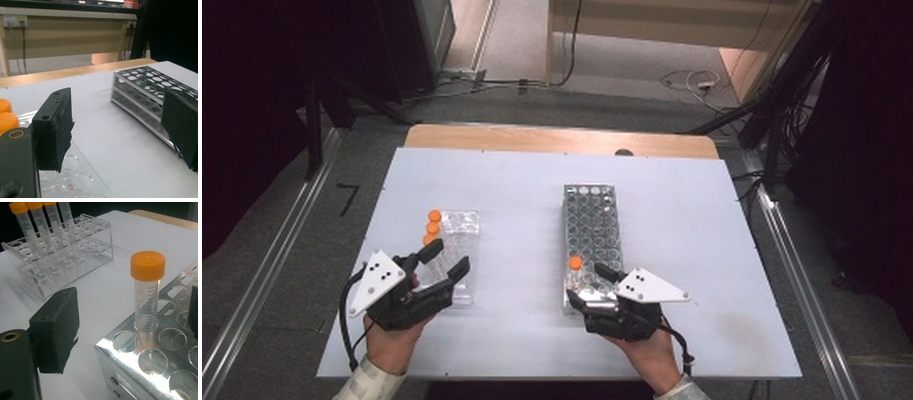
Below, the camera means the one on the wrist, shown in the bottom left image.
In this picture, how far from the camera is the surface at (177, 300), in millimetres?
149 millimetres
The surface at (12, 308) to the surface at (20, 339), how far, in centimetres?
23.8 centimetres
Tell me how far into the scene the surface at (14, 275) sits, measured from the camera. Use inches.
14.0 inches
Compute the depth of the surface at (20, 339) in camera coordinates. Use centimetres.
7.0 centimetres
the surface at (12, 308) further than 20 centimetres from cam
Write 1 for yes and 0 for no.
1
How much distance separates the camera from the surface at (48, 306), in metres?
0.084 metres
